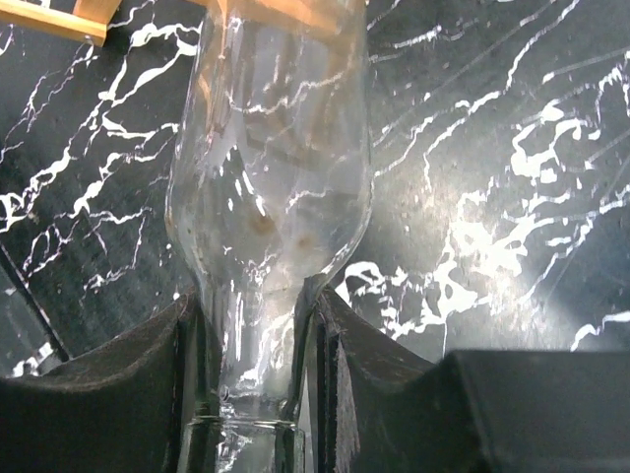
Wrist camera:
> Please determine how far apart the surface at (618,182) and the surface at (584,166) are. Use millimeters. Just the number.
19
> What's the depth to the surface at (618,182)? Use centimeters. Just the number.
23.6
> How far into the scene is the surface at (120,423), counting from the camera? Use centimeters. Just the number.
5.7
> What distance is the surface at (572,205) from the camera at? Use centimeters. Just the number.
24.0
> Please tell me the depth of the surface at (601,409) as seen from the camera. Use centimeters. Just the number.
3.3
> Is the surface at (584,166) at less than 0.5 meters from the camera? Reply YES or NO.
YES
